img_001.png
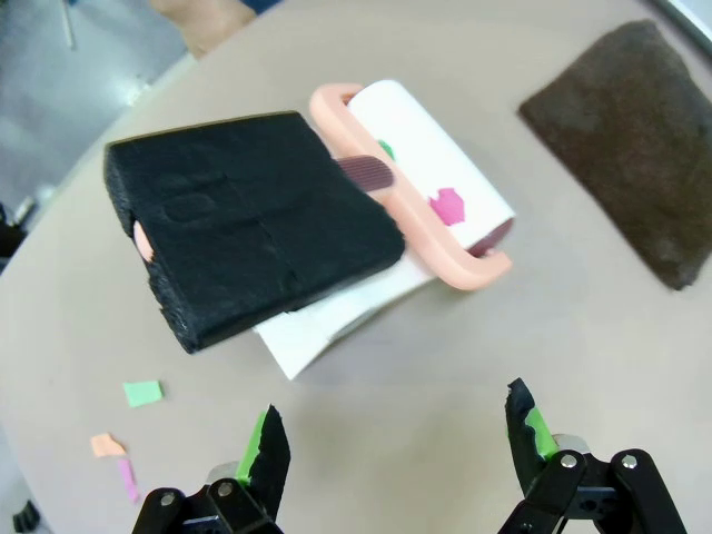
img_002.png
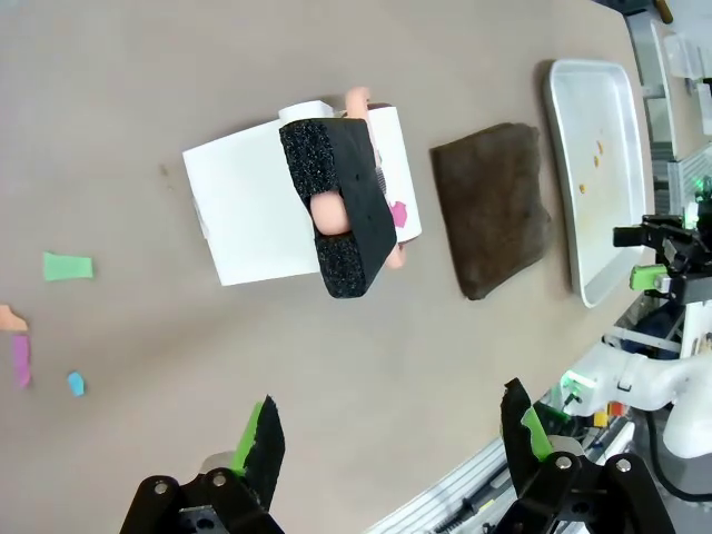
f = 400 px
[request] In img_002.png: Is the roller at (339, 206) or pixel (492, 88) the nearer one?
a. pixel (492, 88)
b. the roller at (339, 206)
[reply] b. the roller at (339, 206)
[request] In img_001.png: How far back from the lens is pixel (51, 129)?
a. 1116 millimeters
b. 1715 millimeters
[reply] a. 1116 millimeters
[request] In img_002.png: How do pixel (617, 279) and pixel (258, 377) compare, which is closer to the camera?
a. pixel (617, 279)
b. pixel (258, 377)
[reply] b. pixel (258, 377)
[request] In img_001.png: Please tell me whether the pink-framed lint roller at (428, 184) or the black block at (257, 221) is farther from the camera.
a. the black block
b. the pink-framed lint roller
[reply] b. the pink-framed lint roller
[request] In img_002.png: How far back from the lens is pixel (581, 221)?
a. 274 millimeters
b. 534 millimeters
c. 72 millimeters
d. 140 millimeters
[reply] b. 534 millimeters
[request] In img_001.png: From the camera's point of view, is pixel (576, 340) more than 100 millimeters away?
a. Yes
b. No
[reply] a. Yes
